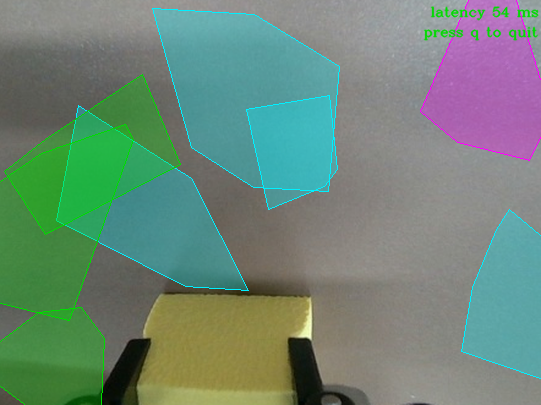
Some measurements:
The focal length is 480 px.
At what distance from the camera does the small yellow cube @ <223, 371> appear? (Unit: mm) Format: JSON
{"result_mm": 145}
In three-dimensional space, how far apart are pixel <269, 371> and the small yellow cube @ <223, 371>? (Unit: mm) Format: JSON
{"result_mm": 14}
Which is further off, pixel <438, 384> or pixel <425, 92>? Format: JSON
{"result": "pixel <438, 384>"}
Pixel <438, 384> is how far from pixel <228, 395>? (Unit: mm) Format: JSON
{"result_mm": 96}
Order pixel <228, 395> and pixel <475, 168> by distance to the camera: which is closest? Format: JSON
{"result": "pixel <228, 395>"}
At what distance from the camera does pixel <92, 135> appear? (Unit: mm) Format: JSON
{"result_mm": 171}
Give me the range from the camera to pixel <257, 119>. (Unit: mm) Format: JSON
{"result_mm": 164}
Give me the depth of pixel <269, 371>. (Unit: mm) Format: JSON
{"result_mm": 145}
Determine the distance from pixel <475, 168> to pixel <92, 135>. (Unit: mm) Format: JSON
{"result_mm": 136}
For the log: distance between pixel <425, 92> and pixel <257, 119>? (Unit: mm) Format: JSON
{"result_mm": 56}
